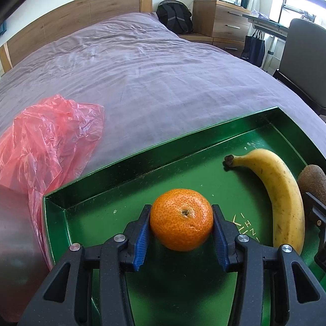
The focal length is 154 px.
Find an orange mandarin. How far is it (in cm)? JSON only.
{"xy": [182, 219], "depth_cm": 8.9}
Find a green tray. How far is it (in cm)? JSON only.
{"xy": [154, 150], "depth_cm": 13.1}
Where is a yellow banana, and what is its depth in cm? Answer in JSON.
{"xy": [284, 193], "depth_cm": 11.1}
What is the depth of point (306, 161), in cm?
16.1
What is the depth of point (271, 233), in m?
0.119
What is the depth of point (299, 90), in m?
0.595
